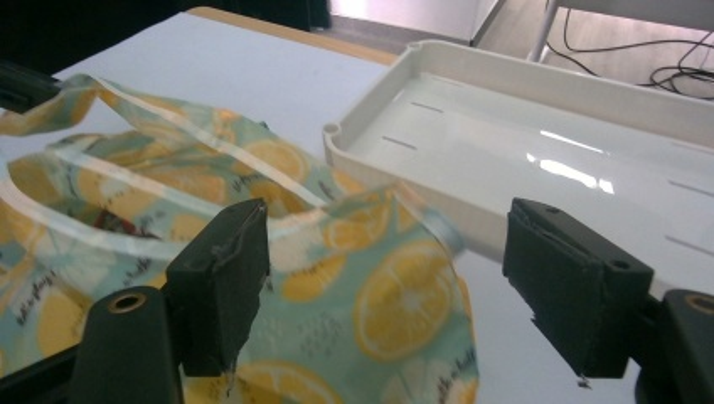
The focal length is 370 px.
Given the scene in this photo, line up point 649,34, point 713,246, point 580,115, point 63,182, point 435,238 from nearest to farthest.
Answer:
point 435,238 → point 63,182 → point 713,246 → point 580,115 → point 649,34

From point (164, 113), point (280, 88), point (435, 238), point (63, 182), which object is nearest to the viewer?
point (435, 238)

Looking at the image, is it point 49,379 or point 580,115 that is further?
point 580,115

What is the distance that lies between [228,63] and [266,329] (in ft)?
1.304

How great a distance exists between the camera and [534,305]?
0.286 ft

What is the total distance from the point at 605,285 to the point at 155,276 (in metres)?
0.161

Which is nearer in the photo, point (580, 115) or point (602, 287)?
point (602, 287)

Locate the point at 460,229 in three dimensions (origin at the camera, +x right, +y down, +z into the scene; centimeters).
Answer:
(7.7, 2.0, 26.8)

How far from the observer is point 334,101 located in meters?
0.390

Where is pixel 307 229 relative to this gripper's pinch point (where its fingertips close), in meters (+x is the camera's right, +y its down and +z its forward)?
(-0.032, 0.004, 0.059)

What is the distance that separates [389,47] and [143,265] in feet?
6.089

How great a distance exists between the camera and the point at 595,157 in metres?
0.320

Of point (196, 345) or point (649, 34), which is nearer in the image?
point (196, 345)

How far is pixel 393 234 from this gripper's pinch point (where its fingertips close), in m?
0.036

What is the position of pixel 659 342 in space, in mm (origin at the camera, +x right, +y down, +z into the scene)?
(52, 24, 62)

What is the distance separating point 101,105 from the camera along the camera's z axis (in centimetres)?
40.1

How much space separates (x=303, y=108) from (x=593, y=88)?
0.283m

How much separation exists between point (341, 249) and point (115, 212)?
0.364 ft

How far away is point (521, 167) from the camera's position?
315mm

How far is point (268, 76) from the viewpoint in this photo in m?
0.428

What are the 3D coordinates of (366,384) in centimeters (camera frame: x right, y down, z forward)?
(0.4, 7.5, 15.1)

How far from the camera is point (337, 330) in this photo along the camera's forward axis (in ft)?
0.463

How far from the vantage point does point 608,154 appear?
0.323m

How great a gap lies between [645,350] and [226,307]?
0.079 meters

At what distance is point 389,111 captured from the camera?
370 mm

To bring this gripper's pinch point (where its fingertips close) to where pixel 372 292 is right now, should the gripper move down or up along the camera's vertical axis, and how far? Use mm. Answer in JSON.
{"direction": "down", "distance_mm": 26}

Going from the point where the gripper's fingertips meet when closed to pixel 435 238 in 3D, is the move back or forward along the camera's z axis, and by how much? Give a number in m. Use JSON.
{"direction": "forward", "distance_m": 0.026}
